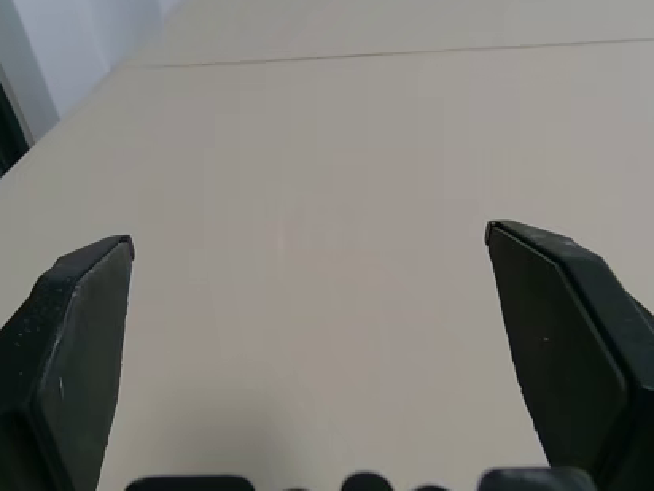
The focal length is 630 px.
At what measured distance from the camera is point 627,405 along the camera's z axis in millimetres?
83

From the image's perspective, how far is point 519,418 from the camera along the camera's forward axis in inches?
9.02

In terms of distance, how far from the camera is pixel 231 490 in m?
0.063

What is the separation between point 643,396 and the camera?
8.1 centimetres

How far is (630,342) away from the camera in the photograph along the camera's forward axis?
0.287ft

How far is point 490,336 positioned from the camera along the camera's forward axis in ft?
0.862

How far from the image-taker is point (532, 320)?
4.41 inches

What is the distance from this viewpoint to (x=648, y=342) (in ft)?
0.288

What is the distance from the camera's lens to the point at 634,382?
82 mm
